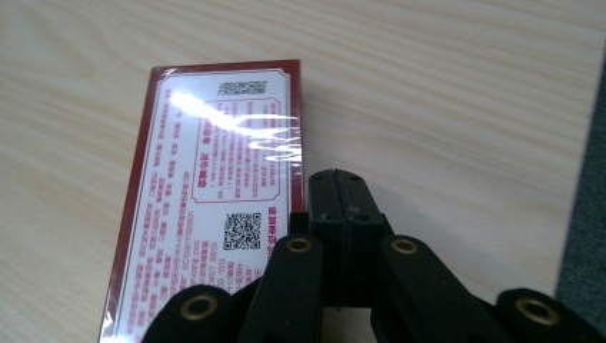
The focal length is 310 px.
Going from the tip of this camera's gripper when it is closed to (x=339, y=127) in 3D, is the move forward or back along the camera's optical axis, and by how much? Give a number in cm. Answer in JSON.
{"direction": "forward", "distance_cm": 2.4}

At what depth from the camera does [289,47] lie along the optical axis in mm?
154

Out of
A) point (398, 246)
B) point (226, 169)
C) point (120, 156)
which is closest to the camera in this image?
point (398, 246)

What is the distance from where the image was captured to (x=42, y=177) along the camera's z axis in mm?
134

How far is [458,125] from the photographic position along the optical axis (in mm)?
135

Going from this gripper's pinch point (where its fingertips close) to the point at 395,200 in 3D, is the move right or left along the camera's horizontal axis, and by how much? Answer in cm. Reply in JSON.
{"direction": "right", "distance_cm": 2.8}

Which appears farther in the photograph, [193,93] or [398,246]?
[193,93]

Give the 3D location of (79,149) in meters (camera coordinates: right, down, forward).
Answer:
(-0.100, -0.010, 0.138)

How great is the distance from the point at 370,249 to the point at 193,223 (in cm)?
6.2

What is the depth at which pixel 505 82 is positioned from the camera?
0.142 meters

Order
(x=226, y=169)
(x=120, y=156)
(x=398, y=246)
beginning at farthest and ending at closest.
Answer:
1. (x=120, y=156)
2. (x=226, y=169)
3. (x=398, y=246)

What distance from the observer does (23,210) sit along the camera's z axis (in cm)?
12.9

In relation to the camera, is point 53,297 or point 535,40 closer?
point 53,297

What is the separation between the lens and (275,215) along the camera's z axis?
96 millimetres

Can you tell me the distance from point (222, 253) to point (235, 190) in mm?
22

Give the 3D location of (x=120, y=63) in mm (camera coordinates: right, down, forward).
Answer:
(-91, -55, 155)

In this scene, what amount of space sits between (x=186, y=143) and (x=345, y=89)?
75 mm

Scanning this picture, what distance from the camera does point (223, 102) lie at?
12.2cm

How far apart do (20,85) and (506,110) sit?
9.08 inches

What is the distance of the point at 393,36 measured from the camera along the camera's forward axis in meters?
0.154

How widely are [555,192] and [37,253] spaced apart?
0.678ft

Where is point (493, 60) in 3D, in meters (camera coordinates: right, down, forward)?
(0.091, -0.053, 0.146)

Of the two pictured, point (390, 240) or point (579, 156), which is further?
point (579, 156)

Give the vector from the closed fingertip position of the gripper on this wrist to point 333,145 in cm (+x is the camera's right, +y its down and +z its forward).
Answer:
(0.5, -2.0, 2.2)

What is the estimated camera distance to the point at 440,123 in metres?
0.135

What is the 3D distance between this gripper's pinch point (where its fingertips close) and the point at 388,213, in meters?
0.028

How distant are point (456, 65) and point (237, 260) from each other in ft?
0.431
